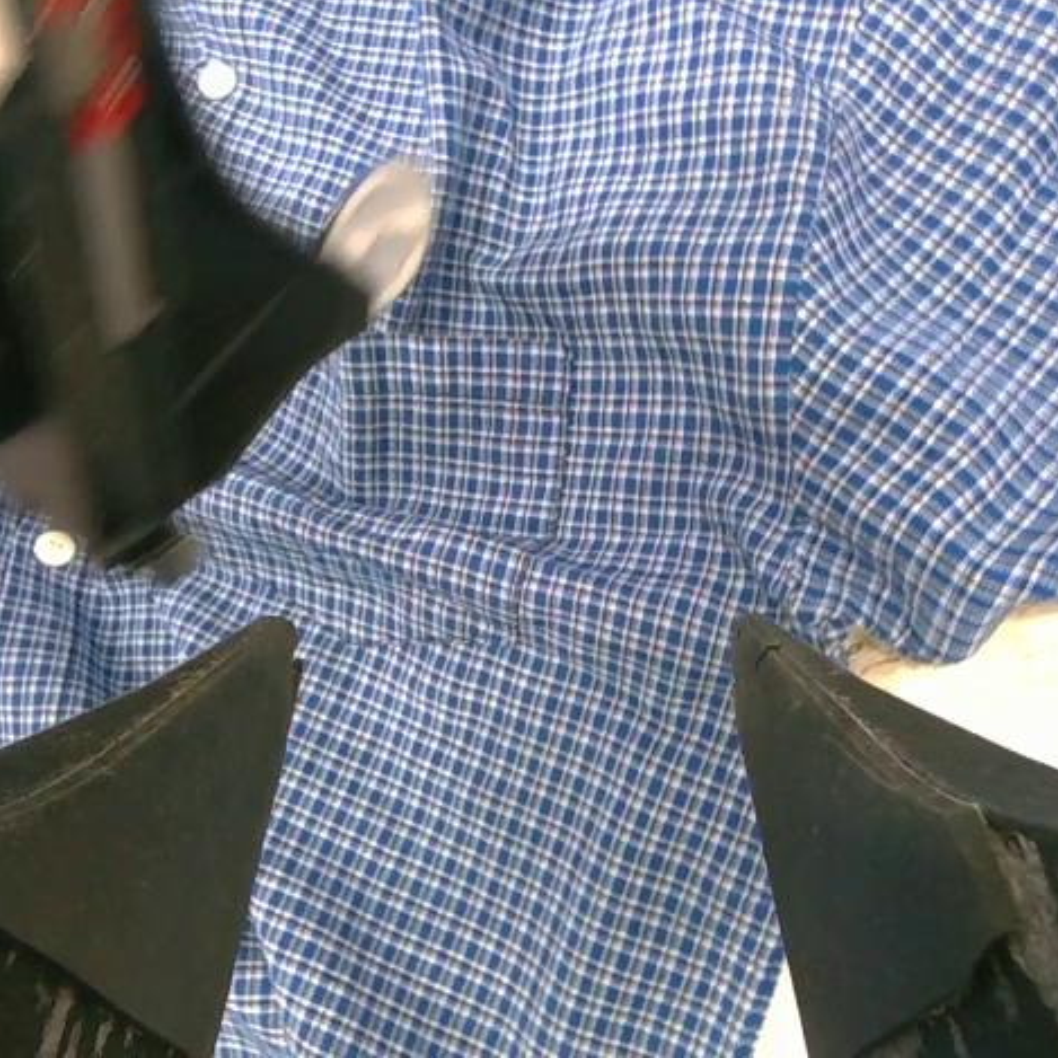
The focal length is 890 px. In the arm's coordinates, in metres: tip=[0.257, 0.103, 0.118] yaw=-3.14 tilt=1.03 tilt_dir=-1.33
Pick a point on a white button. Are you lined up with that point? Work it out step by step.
White button: pixel (215, 77)
Spot straight below the gripper: (655, 630)
Gap right in the image ≈ -0.147 m
Gap up in the image ≈ 0.189 m
Image right, in the arm's axes = (cos(yaw), sin(yaw)) = (cos(-3.14), sin(-3.14)) = (-1.000, -0.002)
Image up, in the arm's axes = (-sin(yaw), cos(yaw)) = (0.002, -1.000)
Move = gap right × image right + gap up × image up = -0.147 × (-1.000, -0.002) + 0.189 × (0.002, -1.000) = (0.147, -0.189) m
Goal = tip + move = (0.257, 0.103) + (0.147, -0.189) = (0.404, -0.086) m
Distance to move = √(0.147² + (-0.189)²) = 0.239 m
Lined up (within 0.02 m)? 0.239 ≥ 0.02, so no
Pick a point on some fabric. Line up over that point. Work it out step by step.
Fabric: pixel (833, 303)
Spot straight below the gripper: (655, 630)
Gap right in the image ≈ 0.050 m
Gap up in the image ≈ 0.081 m
Image right, in the arm's axes = (cos(yaw), sin(yaw)) = (cos(-3.14), sin(-3.14)) = (-1.000, -0.002)
Image up, in the arm's axes = (-sin(yaw), cos(yaw)) = (0.002, -1.000)
Move = gap right × image right + gap up × image up = 0.050 × (-1.000, -0.002) + 0.081 × (0.002, -1.000) = (-0.050, -0.081) m
Goal = tip + move = (0.257, 0.103) + (-0.050, -0.081) = (0.207, 0.022) m
Distance to move = √((-0.050)² + (-0.081)²) = 0.095 m
Lined up to begin with (within 0.02 m)? 0.095 ≥ 0.02, so no
